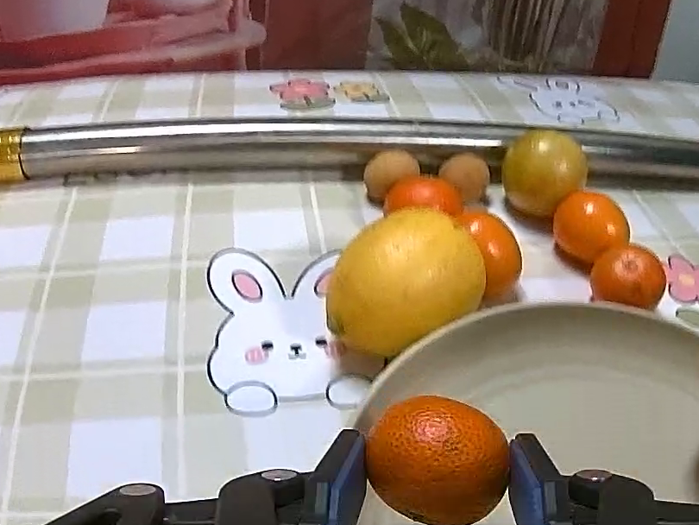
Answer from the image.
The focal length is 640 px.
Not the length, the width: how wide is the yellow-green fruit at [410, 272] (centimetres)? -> Approx. 6.1 cm.
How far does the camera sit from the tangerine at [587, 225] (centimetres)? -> Approx. 29.4 cm.
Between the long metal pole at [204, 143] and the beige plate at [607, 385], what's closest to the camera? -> The beige plate.
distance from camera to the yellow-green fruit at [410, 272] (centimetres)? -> Approx. 22.3 cm.
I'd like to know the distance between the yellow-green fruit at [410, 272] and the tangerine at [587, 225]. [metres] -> Approx. 0.109 m.
